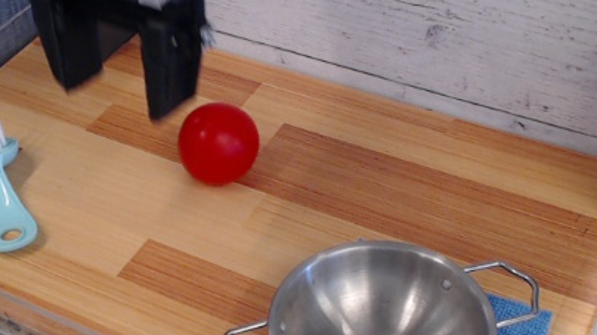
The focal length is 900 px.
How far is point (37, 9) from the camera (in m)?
0.412
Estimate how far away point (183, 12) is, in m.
0.380
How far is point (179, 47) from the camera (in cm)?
38.6
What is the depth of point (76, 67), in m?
0.435
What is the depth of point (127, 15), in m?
0.395
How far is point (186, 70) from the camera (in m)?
0.412
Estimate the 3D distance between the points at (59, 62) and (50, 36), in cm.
1.4
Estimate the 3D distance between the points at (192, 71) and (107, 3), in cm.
4.8
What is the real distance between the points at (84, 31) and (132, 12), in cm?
4.8
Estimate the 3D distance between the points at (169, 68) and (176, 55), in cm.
0.6
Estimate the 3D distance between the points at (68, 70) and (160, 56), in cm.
6.8
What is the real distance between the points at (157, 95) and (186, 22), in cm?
3.6
